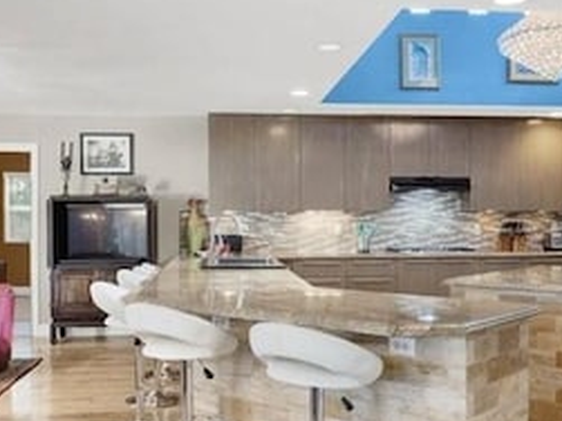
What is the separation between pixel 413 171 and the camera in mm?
7471

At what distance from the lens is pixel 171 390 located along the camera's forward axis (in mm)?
4922

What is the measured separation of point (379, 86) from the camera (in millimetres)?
6870

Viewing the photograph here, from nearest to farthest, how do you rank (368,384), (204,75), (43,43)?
(368,384), (43,43), (204,75)

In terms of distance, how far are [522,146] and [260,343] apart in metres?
5.66

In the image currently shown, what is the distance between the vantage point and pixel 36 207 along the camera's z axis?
7728mm

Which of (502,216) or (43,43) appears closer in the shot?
(43,43)

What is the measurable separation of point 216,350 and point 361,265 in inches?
165

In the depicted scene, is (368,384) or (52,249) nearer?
(368,384)

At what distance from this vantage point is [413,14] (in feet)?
23.3

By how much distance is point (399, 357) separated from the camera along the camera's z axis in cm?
297

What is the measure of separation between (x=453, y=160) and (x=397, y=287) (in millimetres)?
1530

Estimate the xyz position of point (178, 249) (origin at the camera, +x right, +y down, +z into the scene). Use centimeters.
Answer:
(-115, 44, 785)

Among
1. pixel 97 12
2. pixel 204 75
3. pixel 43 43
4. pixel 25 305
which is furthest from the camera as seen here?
pixel 25 305

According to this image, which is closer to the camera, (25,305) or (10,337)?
(10,337)

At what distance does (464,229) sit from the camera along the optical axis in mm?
7723

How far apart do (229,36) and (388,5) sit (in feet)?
3.64

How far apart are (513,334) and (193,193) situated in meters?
5.17

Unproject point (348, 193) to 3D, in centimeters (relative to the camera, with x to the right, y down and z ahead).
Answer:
(70, -18, 740)

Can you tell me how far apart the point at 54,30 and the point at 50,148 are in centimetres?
393

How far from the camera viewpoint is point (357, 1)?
326cm

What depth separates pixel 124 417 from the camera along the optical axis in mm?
4533

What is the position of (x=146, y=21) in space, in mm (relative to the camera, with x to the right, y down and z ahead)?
(-724, -1019, 3810)
